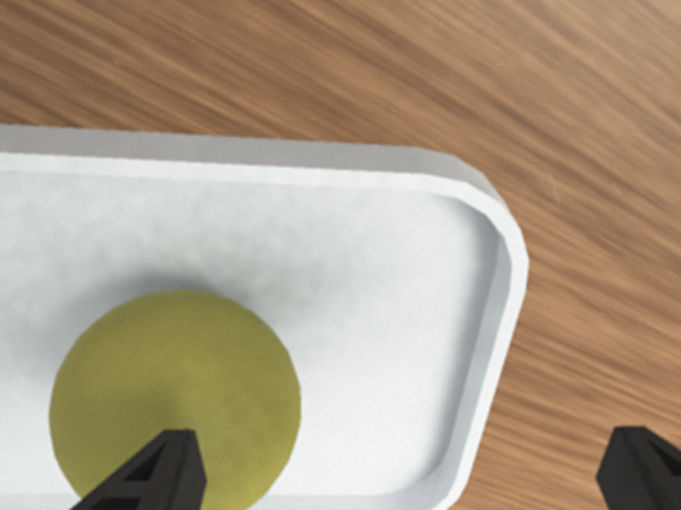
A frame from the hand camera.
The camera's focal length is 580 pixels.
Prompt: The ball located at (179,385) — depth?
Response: 13.1 cm

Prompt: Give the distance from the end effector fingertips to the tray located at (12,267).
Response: 13.0 cm

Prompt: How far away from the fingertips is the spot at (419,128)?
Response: 8.7 cm

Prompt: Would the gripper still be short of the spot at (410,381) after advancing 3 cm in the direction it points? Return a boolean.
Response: True

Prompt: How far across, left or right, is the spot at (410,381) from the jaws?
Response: Right 1.1 cm

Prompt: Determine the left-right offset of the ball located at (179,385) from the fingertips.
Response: Left 5.0 cm

